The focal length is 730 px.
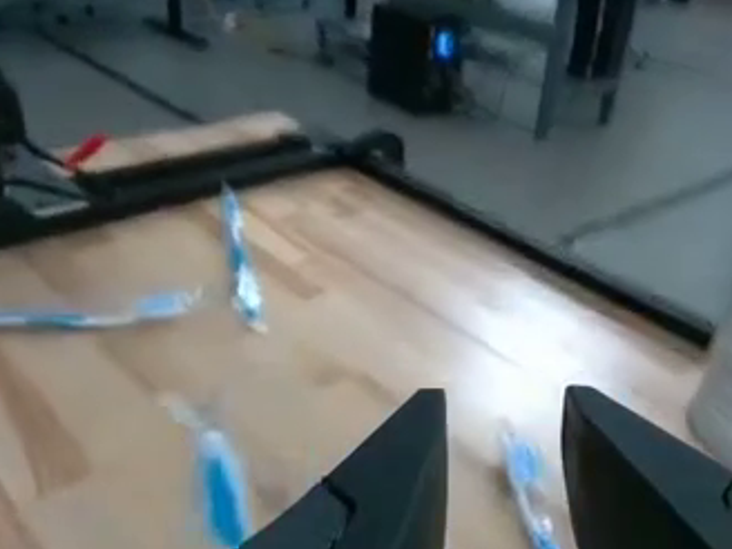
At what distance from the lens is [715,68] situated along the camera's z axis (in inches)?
197.00

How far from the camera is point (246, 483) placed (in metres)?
0.411

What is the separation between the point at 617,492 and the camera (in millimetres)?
79

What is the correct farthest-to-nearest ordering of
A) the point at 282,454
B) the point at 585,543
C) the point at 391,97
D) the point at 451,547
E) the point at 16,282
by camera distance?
the point at 391,97 → the point at 16,282 → the point at 282,454 → the point at 451,547 → the point at 585,543

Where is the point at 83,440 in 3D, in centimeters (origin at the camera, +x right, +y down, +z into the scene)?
(-16.2, 9.7, 43.7)

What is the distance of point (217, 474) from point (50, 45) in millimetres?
4397

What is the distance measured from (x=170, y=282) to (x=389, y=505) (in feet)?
1.797

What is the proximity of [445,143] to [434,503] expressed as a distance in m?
3.437

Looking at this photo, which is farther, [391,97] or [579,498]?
[391,97]

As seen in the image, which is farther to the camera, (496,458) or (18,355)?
(18,355)

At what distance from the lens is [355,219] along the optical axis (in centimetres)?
71.4

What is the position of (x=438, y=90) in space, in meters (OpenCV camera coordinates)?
(0.375, -0.926, 3.677)

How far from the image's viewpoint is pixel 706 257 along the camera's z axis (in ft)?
8.531

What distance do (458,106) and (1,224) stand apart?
344.9 centimetres

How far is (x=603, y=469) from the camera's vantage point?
83 mm

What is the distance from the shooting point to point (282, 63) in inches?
169.63

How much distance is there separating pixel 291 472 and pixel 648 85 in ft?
15.437

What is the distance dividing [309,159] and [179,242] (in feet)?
0.667

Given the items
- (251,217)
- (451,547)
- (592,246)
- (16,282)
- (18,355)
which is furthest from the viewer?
(592,246)

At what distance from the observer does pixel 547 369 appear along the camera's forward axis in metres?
0.519

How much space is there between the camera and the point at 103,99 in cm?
350.0

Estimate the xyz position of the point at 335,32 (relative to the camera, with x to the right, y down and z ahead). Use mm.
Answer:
(-177, -1553, 4774)

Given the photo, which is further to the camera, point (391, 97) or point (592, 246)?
point (391, 97)
